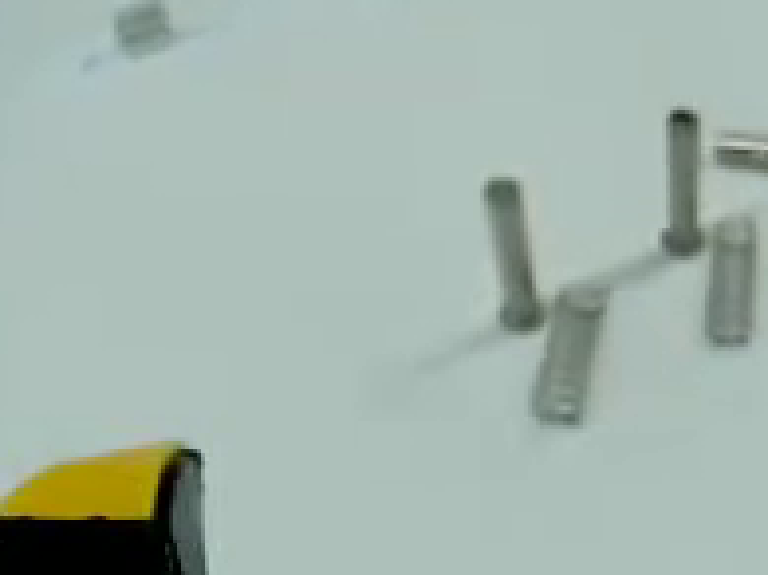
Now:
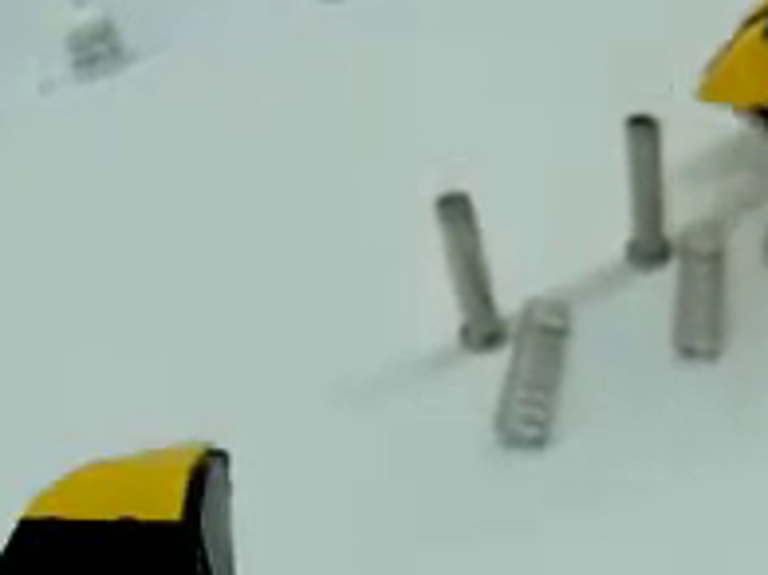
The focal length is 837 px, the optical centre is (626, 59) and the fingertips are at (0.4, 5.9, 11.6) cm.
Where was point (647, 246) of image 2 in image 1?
[682, 235]
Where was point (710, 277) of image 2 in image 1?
[742, 267]
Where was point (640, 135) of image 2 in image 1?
[680, 130]
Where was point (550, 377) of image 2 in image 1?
[584, 358]
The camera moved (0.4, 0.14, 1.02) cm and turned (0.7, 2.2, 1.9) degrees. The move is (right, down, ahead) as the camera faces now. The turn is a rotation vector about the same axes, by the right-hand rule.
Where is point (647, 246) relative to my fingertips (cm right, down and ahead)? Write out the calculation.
In image 1: (682, 235)
Lens distortion: small
Without the rotation = (682, 235) rotated by (-0.7, -2.2, -1.9) degrees = (656, 244)
Parallax in x = 656 − 647 = 9 px, too small to triangulate
Depth ≈ 29.4 cm
Right of the camera = (x − centre x) × depth / focal length = (647 − 626) × 29.4 / 837 = 0.7 cm
Down from the camera = (y − centre y) × depth / focal length = (246 − 59) × 29.4 / 837 = 6.6 cm
Offset = (right, down, depth) − fingertips = (0.7, 6.6, 29.4) − (0.4, 5.9, 11.6) = (0.3, 0.7, 17.8) cm
Between the fingers? no
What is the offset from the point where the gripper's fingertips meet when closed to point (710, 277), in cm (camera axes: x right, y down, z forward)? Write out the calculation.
In image 1: (742, 267)
Lens distortion: small
Without the rotation = (742, 267) rotated by (-0.7, -2.2, -1.9) degrees = (717, 273)
Parallax in x = 717 − 710 = 7 px, too small to triangulate
Depth ≈ 27.9 cm
Right of the camera ≈ 2.9 cm
Down from the camera ≈ 7.5 cm
Offset = (right, down, depth) − fingertips = (2.9, 7.5, 27.9) − (0.4, 5.9, 11.6) = (2.5, 1.6, 16.3) cm
Between the fingers? no
